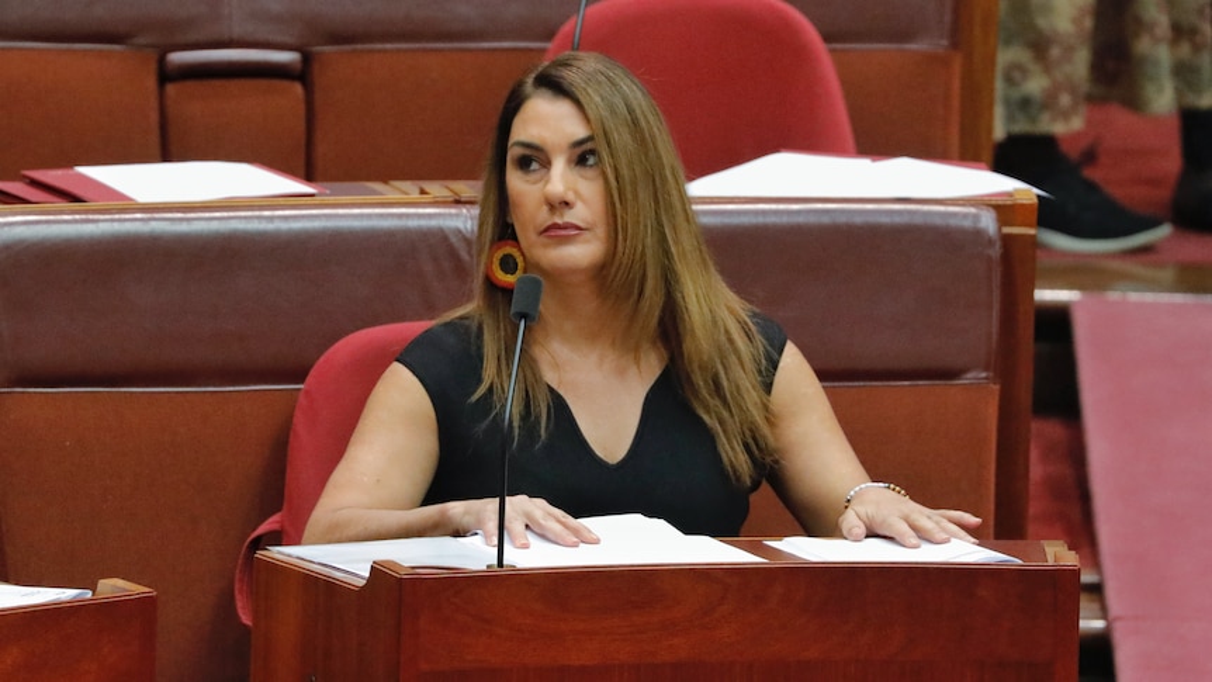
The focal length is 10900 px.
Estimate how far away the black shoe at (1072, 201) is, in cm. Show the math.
Edges: (999, 142), (1141, 249)
Real span parallel to the image plane ~ 20.4 cm
Apparent span = sqrt((1141 - 999)**2 + (249 - 142)**2) = 178 px
Depth = focal length * real span / apparent span = 10900 * 20.4 / 178 = 1249.2 cm
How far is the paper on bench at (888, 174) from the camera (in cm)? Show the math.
Edges: (685, 187), (1039, 189)
Real span parallel to the image plane ~ 36.2 cm
Apparent span = sqrt((1039 - 685)**2 + (189 - 187)**2) = 354 px
Depth = focal length * real span / apparent span = 10900 * 36.2 / 354 = 1114.6 cm
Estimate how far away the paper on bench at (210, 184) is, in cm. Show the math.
Edges: (73, 169), (318, 192)
Real span parallel to the image plane ~ 25.0 cm
Apparent span = sqrt((318 - 73)**2 + (192 - 169)**2) = 246 px
Depth = focal length * real span / apparent span = 10900 * 25.0 / 246 = 1107.7 cm
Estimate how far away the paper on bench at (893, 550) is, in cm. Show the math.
Edges: (775, 548), (999, 552)
Real span parallel to the image plane ~ 20.9 cm
Apparent span = sqrt((999 - 775)**2 + (552 - 548)**2) = 224 px
Depth = focal length * real span / apparent span = 10900 * 20.9 / 224 = 1017.0 cm
